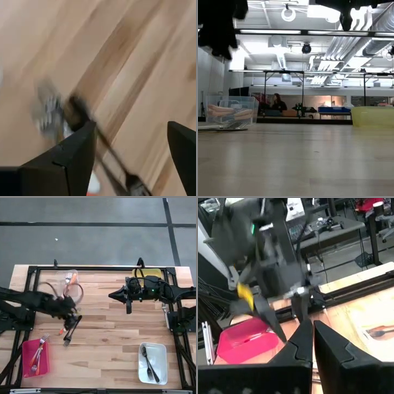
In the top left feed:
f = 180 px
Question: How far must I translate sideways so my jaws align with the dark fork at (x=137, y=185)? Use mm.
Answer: Right: 19 millimetres

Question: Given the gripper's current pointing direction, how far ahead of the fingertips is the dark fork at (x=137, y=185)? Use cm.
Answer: About 10.2 centimetres

